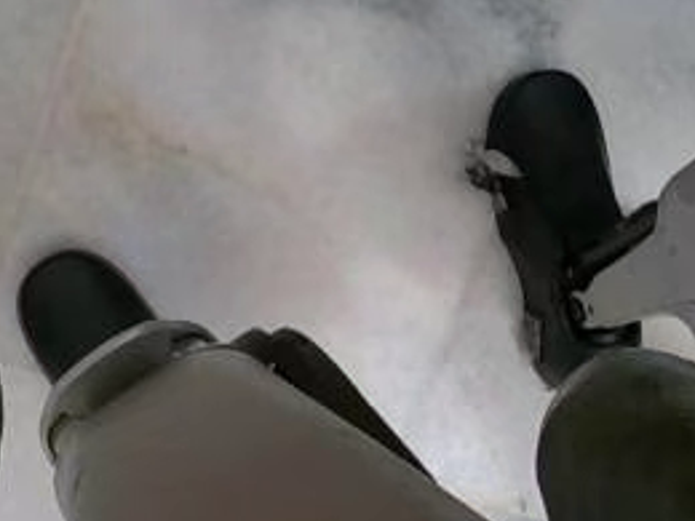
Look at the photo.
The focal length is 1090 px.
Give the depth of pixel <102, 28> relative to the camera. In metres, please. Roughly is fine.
About 0.61 m
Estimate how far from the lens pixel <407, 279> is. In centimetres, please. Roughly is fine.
About 67 cm
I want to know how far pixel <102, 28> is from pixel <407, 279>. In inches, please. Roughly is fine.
About 9 in
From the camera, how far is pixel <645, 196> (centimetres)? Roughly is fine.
About 71 cm
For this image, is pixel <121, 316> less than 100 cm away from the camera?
Yes
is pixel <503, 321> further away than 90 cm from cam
No
